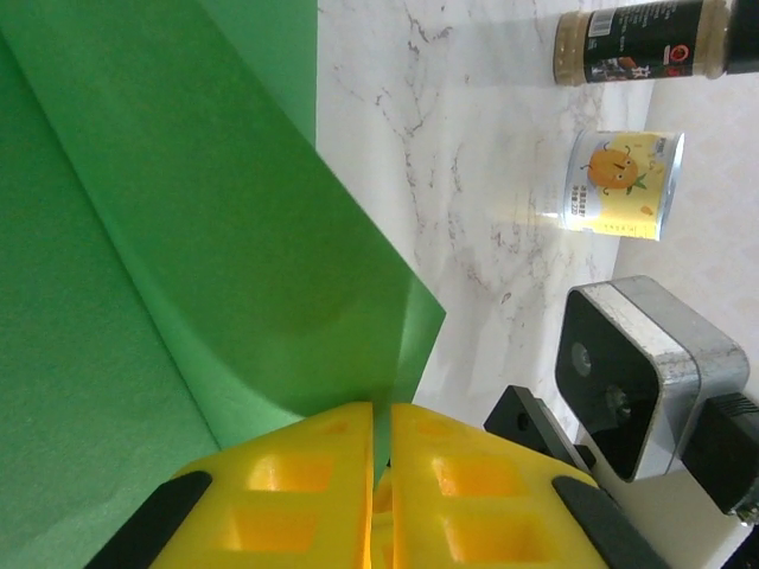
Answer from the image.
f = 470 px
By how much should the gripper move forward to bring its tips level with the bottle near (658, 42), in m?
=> about 0.187 m
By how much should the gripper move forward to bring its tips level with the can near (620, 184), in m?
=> about 0.231 m
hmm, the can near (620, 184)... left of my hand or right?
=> right
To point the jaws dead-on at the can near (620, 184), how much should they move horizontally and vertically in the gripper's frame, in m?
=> right: 0.155 m / down: 0.021 m
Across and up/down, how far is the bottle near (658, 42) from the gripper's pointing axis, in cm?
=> right: 13.3 cm / up: 6.4 cm
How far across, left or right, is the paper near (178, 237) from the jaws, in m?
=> left: 0.033 m
